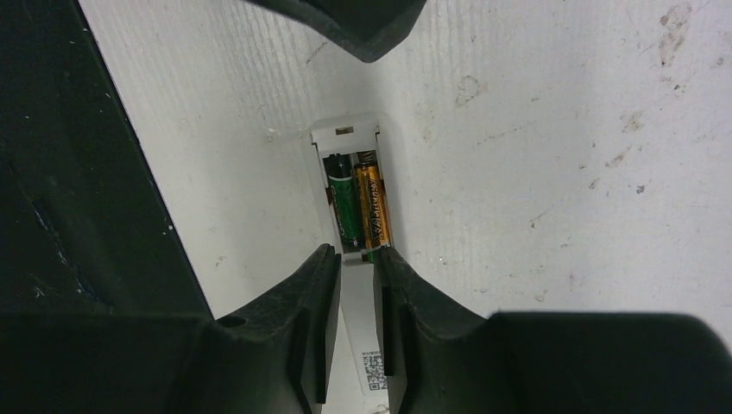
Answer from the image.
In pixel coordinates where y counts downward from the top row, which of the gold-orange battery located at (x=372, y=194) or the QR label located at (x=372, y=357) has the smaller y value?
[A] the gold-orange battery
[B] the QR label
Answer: [A]
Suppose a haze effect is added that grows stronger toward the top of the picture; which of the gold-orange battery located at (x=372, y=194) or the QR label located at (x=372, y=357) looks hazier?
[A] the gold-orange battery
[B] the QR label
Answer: [A]
